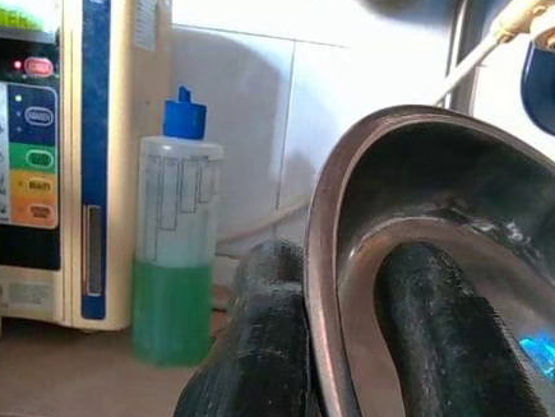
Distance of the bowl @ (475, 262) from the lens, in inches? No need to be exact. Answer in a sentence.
The z-distance from the camera to the bowl @ (475, 262) is 7 in.
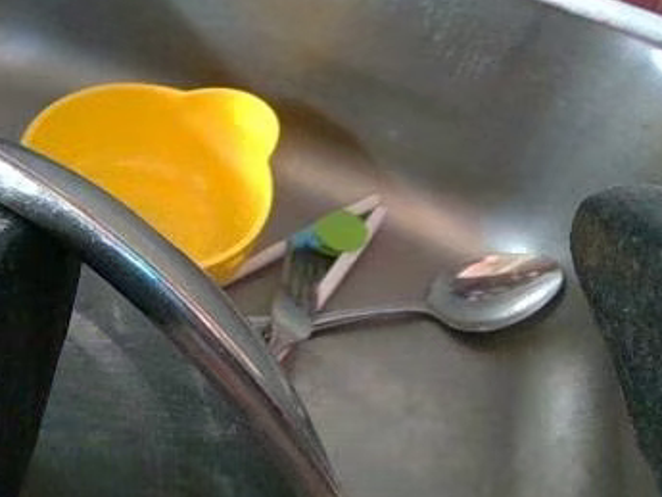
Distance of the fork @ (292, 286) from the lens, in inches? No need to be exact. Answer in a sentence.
The z-distance from the camera to the fork @ (292, 286) is 14 in.
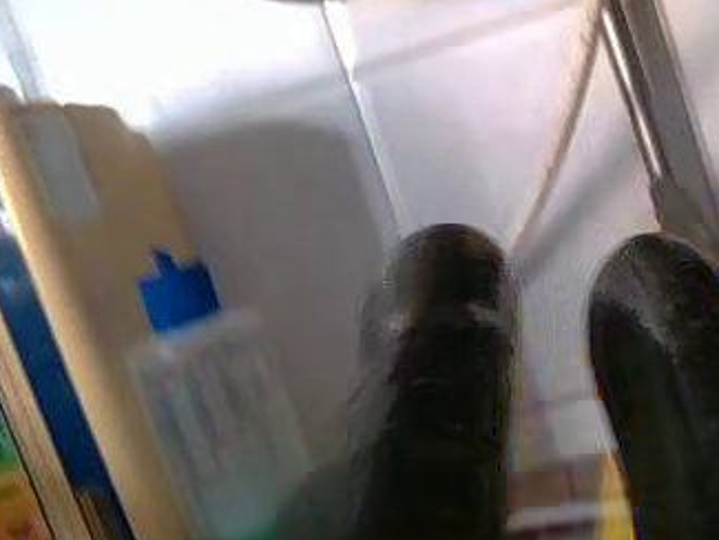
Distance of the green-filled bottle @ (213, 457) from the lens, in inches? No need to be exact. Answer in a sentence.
The z-distance from the camera to the green-filled bottle @ (213, 457) is 15 in.
